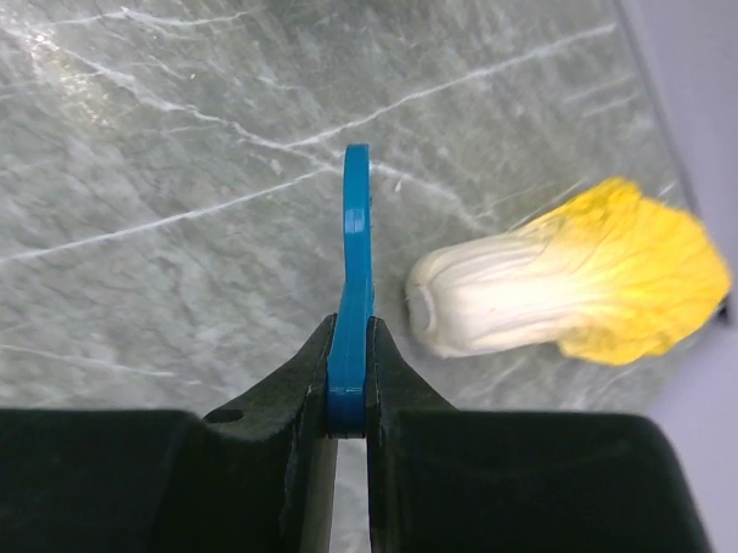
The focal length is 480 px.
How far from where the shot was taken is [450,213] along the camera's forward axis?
345mm

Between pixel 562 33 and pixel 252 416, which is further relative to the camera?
pixel 562 33

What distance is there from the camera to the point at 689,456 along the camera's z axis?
45.7cm

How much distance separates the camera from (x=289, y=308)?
29.8cm

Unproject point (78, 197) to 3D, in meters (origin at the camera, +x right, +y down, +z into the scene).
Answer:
(-0.148, -0.040, 0.242)

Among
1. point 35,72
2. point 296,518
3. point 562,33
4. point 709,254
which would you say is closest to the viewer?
point 296,518

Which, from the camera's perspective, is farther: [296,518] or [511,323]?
[511,323]

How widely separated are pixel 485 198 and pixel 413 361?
0.434 feet

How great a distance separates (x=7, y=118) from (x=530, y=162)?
335 millimetres

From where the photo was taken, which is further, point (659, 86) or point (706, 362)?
point (706, 362)

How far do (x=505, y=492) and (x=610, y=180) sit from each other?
405 mm

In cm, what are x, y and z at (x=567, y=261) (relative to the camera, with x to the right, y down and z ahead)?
(12.5, -0.9, 30.0)

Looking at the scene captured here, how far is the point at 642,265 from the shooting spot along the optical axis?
0.305 meters

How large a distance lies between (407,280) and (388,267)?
0.71 inches

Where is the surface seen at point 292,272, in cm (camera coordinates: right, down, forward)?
(-4.7, -0.2, 29.7)

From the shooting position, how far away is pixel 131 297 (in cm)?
25.8

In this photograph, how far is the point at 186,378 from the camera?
27.5 centimetres

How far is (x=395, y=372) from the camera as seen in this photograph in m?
0.097

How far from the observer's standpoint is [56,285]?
0.242 metres

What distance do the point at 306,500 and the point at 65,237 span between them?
23.4 cm

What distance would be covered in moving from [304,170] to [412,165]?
0.078 metres

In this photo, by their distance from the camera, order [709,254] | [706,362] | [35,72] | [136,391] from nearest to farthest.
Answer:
[35,72]
[136,391]
[709,254]
[706,362]

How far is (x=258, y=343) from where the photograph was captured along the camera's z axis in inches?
11.47
